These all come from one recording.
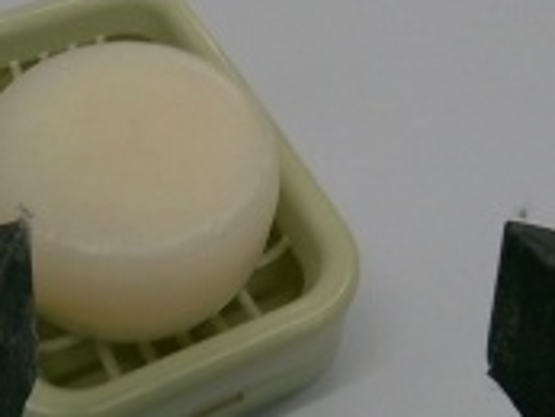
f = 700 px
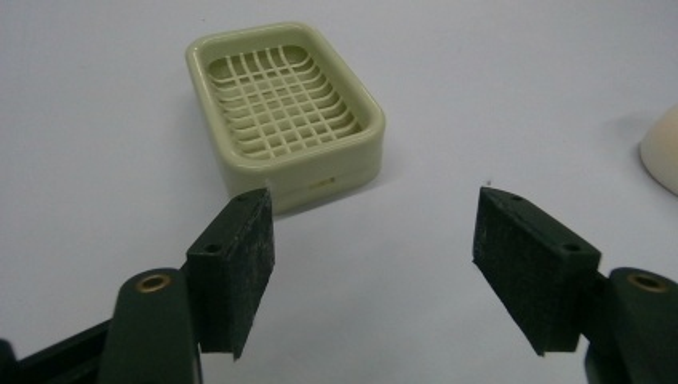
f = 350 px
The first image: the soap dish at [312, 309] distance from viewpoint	14.7 centimeters
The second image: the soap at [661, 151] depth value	19.5 centimeters
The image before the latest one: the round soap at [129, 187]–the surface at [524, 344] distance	7.9 centimeters
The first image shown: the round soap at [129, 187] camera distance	13.9 centimeters
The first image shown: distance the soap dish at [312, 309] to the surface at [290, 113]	9.2 centimeters
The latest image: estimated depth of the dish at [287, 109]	20.1 centimeters
